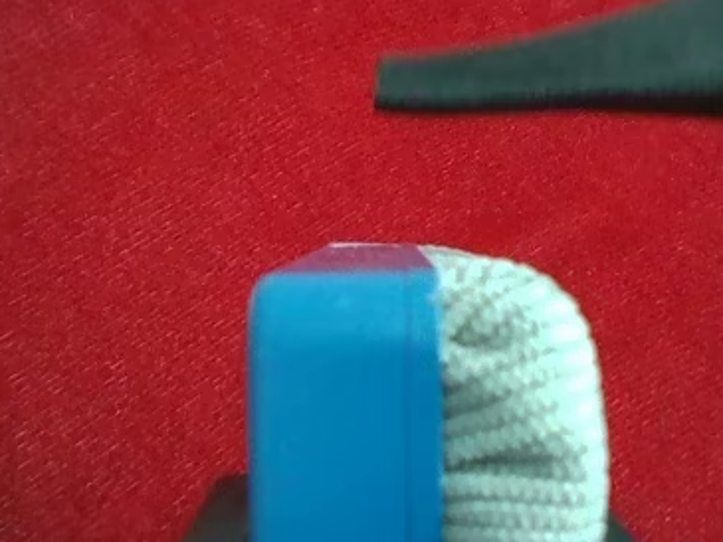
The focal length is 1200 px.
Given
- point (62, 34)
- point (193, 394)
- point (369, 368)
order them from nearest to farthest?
point (369, 368) → point (193, 394) → point (62, 34)

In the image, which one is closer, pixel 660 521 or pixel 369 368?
pixel 369 368

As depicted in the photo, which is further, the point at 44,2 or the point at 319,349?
the point at 44,2

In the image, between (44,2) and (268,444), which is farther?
(44,2)

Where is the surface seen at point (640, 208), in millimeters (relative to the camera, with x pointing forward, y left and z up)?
(447, -103, 23)

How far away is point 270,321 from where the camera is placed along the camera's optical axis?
8.7 cm

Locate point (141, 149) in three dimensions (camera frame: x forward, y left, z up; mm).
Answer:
(379, 69, 38)

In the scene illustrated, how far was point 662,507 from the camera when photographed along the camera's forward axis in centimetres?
39.7

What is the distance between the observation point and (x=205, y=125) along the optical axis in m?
0.392

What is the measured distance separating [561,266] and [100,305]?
16.3 cm

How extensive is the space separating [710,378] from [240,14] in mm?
207

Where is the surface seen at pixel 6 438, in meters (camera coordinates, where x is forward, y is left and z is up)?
(0.329, 0.096, -0.045)

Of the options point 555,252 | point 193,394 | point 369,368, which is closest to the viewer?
point 369,368

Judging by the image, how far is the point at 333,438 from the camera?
3.39 inches

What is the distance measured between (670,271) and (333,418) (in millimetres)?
371

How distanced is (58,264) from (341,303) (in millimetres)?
281

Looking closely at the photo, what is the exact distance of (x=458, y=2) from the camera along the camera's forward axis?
0.455 m

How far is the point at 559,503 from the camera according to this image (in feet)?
0.284

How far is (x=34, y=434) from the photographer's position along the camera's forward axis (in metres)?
0.332

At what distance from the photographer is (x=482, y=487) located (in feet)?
0.284

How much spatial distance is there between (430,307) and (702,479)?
0.345 meters

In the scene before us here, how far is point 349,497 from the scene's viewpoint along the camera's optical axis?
0.283 ft

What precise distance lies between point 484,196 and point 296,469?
342 millimetres
